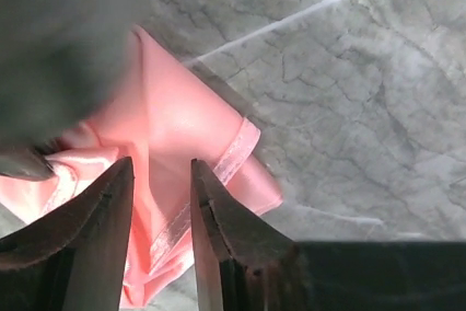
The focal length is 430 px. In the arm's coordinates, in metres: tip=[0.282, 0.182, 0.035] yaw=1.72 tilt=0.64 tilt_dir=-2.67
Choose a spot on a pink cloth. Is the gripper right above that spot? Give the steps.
Pink cloth: pixel (164, 119)
Spot straight below the gripper: (163, 164)
Offset right in the image ≈ 0.000 m
Offset up in the image ≈ 0.016 m
Image right, in the arm's axes = (cos(yaw), sin(yaw)) = (cos(1.72), sin(1.72)) = (-0.149, 0.989)
Image up, in the arm's axes = (-sin(yaw), cos(yaw)) = (-0.989, -0.149)
Move = offset right × image right + offset up × image up = 0.000 × (-0.149, 0.989) + 0.016 × (-0.989, -0.149) = (-0.016, -0.002) m
Goal = tip + move = (0.282, 0.182) + (-0.016, -0.002) = (0.266, 0.180) m
Distance to move = √((-0.016)² + (-0.002)²) = 0.016 m
Lined up (within 0.02 m)? 0.016 < 0.02, so yes
